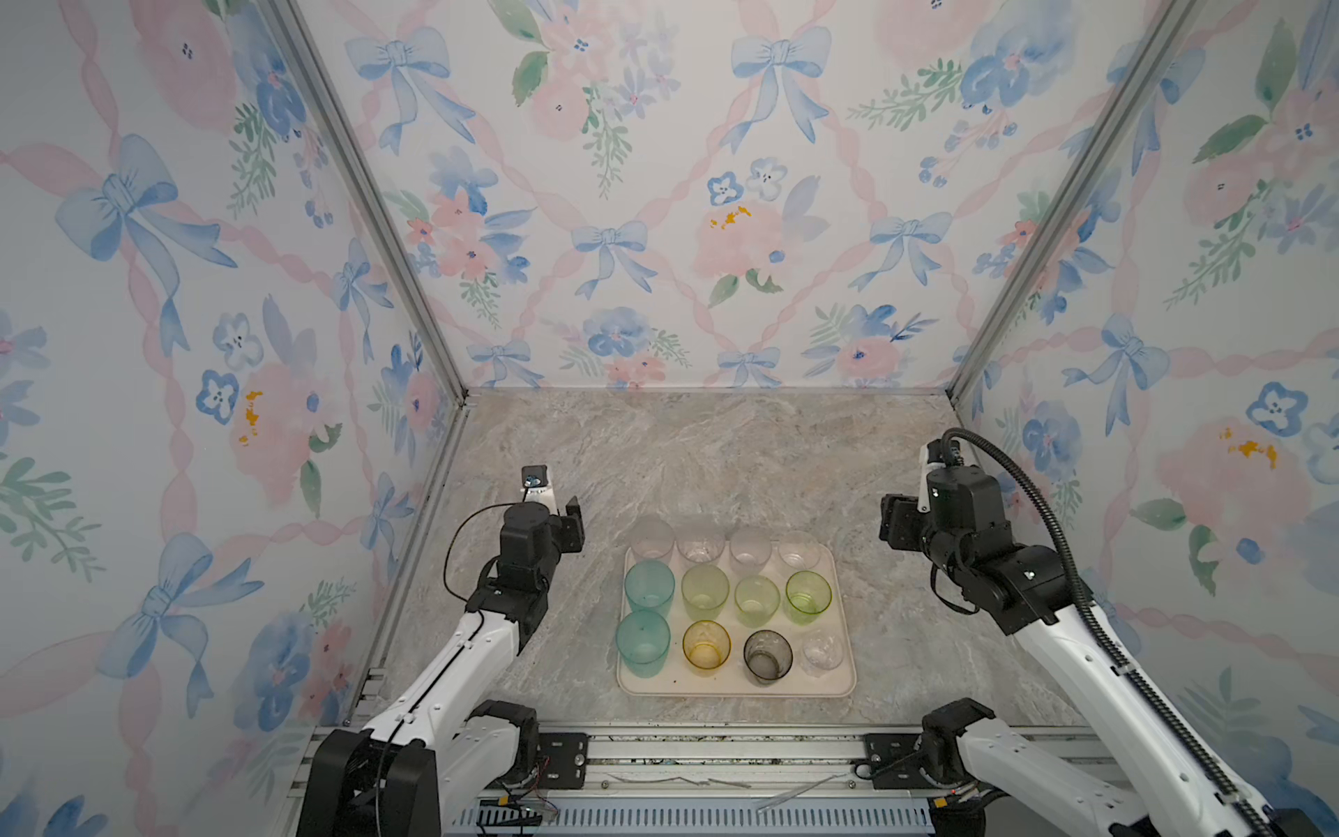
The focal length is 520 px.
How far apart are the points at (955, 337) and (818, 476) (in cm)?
46.0
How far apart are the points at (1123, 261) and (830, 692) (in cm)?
82.1
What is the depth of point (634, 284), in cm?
107.5
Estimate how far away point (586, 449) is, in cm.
113.5
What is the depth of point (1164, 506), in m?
0.734
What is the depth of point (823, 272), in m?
1.061
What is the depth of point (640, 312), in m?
1.122
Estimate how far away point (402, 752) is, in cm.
41.9
